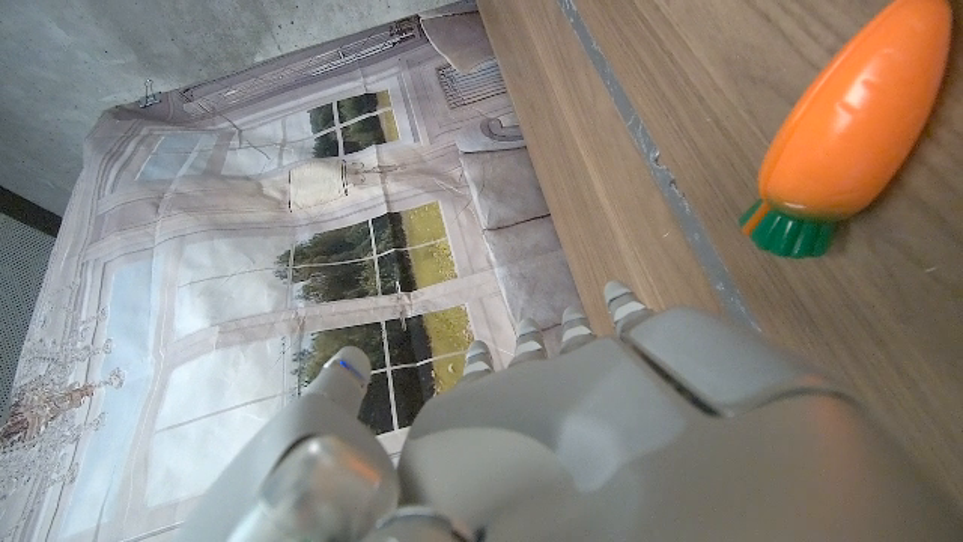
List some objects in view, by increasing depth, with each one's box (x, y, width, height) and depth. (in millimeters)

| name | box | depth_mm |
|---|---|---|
| printed window backdrop | [292, 307, 182, 127] | 464 |
| printed window backdrop | [275, 202, 182, 102] | 559 |
| printed window backdrop | [308, 90, 91, 68] | 732 |

